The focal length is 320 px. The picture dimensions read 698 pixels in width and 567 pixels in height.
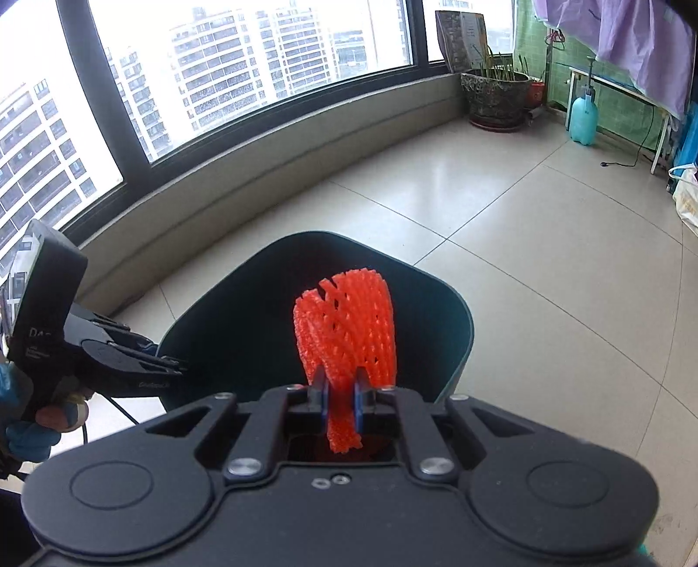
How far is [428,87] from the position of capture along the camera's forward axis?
3.450 feet

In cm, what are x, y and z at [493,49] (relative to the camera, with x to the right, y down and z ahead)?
(78.7, -132.7, 123.1)

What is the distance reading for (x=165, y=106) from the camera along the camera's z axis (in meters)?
0.643

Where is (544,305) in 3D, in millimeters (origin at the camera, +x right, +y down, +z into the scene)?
(390, 14, 558)

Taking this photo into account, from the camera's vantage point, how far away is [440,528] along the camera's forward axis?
0.041m

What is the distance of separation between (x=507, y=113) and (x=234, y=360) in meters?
1.348

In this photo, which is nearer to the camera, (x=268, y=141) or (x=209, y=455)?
(x=209, y=455)

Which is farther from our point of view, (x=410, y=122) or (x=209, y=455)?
(x=410, y=122)

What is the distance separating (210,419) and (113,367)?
13.7cm

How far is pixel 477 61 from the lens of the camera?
1158mm

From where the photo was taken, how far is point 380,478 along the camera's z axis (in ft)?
0.180

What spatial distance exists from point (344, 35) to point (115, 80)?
727 mm

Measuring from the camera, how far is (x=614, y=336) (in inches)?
18.86

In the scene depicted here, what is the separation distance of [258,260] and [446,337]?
196mm

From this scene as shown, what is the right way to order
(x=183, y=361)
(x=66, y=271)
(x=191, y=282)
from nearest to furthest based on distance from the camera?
(x=66, y=271), (x=183, y=361), (x=191, y=282)

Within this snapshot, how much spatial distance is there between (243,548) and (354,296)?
0.374ft

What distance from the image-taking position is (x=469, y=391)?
0.479m

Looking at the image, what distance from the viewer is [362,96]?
36.59 inches

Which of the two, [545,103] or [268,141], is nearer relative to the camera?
[268,141]

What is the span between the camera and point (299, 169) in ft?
3.041

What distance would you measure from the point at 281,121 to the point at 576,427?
1015mm

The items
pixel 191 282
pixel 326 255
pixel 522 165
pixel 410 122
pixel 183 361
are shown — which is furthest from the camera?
pixel 410 122

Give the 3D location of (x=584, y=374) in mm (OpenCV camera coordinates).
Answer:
(418, 134, 450)
